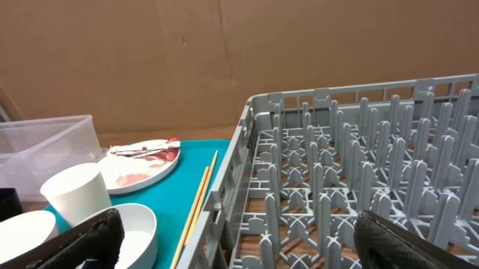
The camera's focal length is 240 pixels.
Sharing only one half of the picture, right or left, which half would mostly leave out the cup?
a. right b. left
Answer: a
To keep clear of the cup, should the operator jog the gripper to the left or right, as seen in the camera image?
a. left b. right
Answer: b
